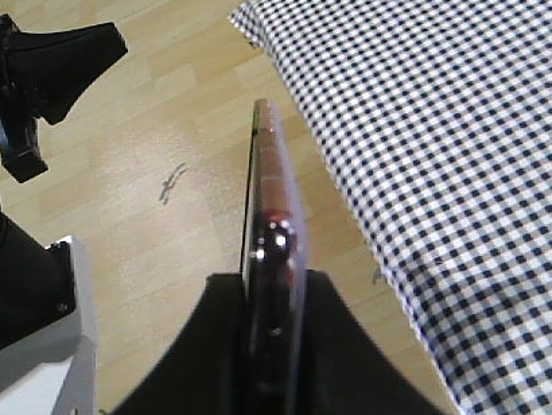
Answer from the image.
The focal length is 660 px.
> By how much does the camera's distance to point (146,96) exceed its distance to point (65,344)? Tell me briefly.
I'd say 139.6 cm.
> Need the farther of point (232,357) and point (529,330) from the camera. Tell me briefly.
It would be point (529,330).
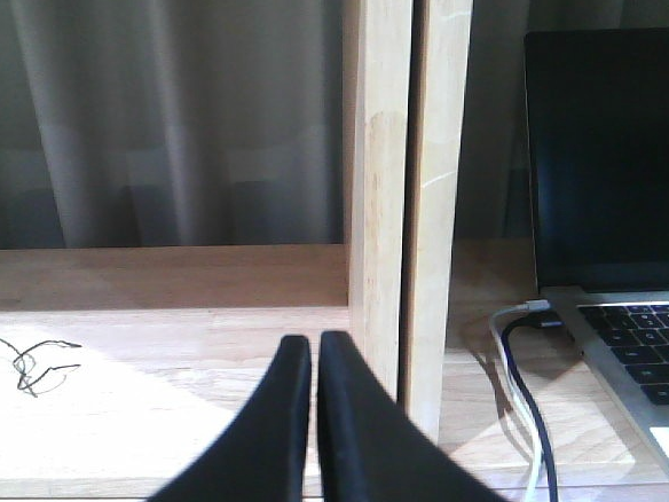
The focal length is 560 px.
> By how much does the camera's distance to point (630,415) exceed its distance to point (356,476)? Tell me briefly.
I'd say 27.2 cm.
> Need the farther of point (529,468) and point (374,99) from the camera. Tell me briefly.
It would be point (529,468).
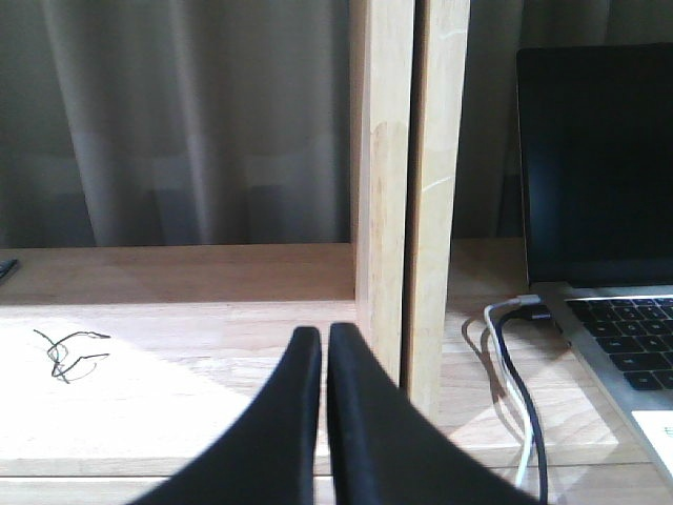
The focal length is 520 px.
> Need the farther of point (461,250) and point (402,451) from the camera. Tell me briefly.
It would be point (461,250).
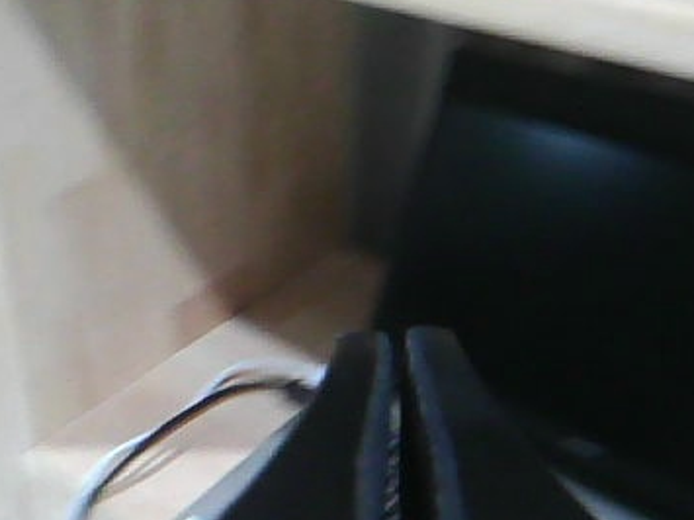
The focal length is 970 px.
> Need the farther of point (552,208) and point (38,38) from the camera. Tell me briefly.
It would be point (552,208).
